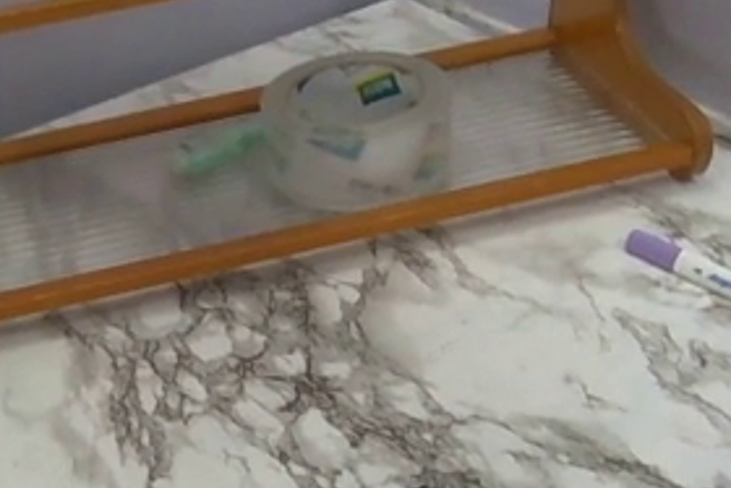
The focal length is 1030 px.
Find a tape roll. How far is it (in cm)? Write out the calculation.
Position in the image: (361, 97)
Edge pixels: (267, 131), (450, 131)
Span in pixels = 450 - 267 = 183 px
True span: about 10.5 cm
Distance = focal length * true span / span in pixels = 1030 * 10.5 / 183 = 59.1 cm
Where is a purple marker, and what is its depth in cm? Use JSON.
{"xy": [646, 244], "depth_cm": 54.9}
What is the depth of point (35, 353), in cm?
54.8
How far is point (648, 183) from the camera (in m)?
0.61
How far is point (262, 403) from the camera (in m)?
0.50
